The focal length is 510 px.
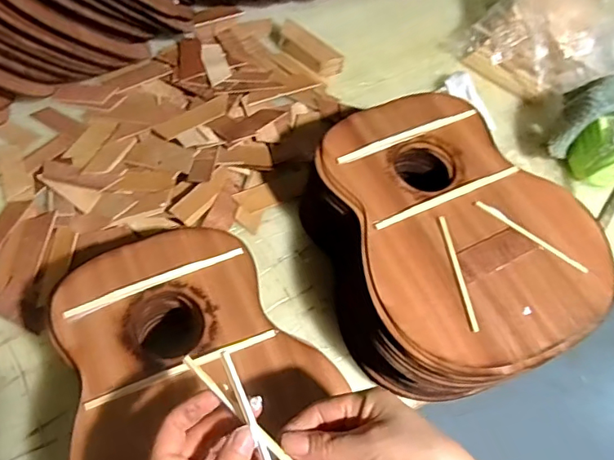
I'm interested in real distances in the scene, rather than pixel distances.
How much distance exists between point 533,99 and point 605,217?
8.27 inches

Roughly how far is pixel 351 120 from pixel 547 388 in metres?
1.184

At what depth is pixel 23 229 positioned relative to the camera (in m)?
0.567

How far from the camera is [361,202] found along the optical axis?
53.3 cm

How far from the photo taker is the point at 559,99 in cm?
77.1

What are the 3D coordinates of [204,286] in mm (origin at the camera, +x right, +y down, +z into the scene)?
(-98, 55, 466)

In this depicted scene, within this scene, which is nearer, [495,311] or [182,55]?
[495,311]

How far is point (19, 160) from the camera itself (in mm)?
619

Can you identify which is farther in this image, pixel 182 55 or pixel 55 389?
pixel 182 55

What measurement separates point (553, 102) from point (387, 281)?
443 mm

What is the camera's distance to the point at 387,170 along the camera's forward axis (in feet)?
1.832

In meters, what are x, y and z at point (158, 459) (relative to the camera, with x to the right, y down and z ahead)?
(-0.097, 0.151, 0.308)

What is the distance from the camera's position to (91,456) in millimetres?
380

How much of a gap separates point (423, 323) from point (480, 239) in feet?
0.368

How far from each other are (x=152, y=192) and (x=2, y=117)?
0.758ft

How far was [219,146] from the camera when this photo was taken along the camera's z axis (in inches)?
25.64

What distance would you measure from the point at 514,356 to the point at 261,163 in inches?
13.96

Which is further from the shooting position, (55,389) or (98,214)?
(98,214)

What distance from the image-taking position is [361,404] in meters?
0.346

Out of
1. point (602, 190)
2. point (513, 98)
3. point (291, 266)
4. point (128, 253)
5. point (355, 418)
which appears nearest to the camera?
point (355, 418)

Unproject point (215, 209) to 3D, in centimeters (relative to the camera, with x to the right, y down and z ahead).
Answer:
(-11.5, -2.3, 62.1)

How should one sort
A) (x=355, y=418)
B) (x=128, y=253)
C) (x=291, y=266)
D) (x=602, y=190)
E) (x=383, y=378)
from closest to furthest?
1. (x=355, y=418)
2. (x=128, y=253)
3. (x=383, y=378)
4. (x=291, y=266)
5. (x=602, y=190)

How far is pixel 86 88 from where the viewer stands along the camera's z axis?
0.696 metres
